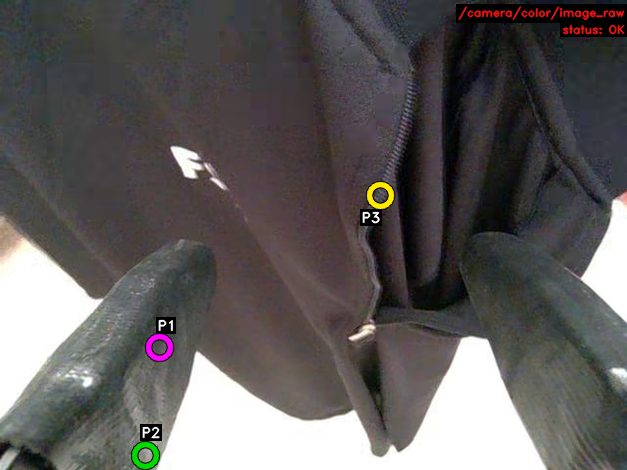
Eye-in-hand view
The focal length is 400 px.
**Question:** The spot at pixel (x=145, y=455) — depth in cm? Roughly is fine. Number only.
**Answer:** 7

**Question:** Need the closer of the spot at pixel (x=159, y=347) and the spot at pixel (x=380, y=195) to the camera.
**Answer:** spot at pixel (x=159, y=347)

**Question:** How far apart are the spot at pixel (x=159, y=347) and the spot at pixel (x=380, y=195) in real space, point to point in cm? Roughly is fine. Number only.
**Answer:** 7

